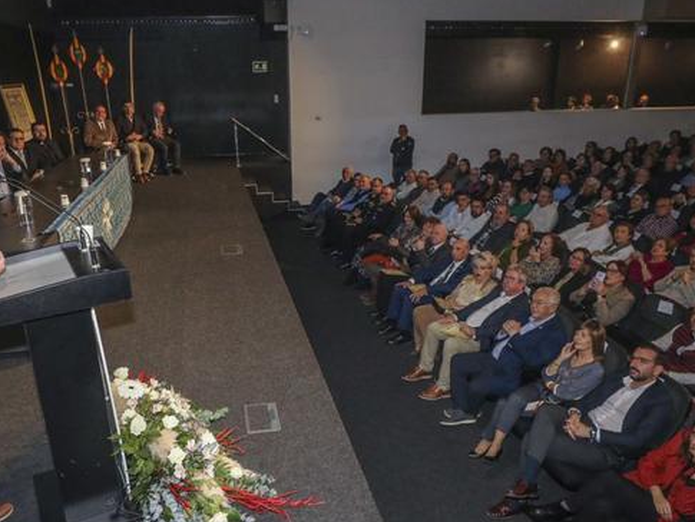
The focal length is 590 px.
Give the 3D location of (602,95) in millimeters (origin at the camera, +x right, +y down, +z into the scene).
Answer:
(4868, -3188, 12000)

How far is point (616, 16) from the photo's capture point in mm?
11461

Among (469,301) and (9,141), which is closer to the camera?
(469,301)

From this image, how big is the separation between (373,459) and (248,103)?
823 cm

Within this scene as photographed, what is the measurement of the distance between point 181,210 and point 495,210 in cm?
361

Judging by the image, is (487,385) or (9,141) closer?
(487,385)

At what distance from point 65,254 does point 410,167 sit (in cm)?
948

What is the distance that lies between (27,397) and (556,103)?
11071mm

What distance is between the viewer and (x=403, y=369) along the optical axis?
16.8ft

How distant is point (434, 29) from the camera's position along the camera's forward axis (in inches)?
425

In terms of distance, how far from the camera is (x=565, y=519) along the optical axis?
3.15 metres

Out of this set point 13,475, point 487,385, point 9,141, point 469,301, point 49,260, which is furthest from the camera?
point 9,141

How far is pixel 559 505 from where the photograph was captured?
130 inches

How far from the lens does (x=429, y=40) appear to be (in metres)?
10.9

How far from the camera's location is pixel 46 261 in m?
2.05

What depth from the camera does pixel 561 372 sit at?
3.78 meters

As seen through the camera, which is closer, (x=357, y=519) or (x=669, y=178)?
(x=357, y=519)

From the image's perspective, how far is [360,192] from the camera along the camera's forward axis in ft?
28.0

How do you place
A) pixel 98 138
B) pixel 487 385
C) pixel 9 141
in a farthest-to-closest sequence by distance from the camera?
1. pixel 98 138
2. pixel 9 141
3. pixel 487 385

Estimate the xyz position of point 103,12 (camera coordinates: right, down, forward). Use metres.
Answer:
(-4.21, -4.27, 9.95)

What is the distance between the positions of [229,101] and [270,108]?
739 millimetres

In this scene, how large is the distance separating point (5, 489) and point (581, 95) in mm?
11877

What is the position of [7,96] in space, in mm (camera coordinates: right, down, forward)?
(-4359, -2102, 7284)
